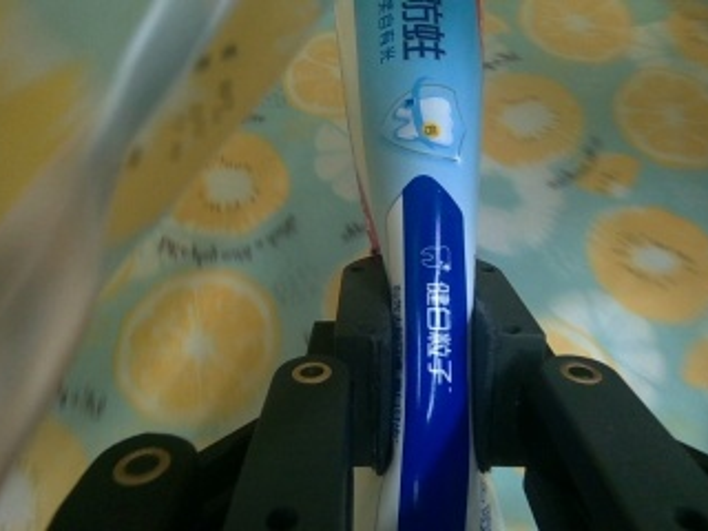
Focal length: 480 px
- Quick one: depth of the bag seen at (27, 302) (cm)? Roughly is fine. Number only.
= 16
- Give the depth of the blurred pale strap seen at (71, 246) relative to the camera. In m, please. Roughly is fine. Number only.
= 0.17
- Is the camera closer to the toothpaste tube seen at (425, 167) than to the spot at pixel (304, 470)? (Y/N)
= N.
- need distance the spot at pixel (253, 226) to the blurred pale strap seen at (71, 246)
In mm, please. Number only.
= 63
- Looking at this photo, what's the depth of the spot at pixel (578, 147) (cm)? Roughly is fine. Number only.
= 18
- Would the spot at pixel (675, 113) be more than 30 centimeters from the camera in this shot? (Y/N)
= N.
